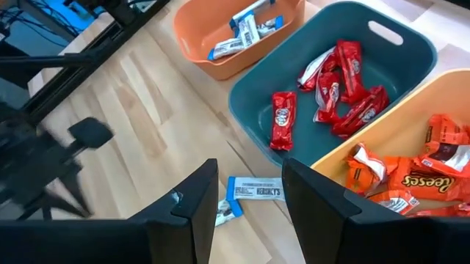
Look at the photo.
If the orange bin at x=203, y=17 were picked up and set down at the teal bin at x=397, y=64, it would have traveled across the image to the right.
the orange bin at x=203, y=17 is the destination; in depth from the camera, the teal bin at x=397, y=64 goes farther
Vertical direction in the photo, the teal bin at x=397, y=64 to the orange bin at x=203, y=17: up.
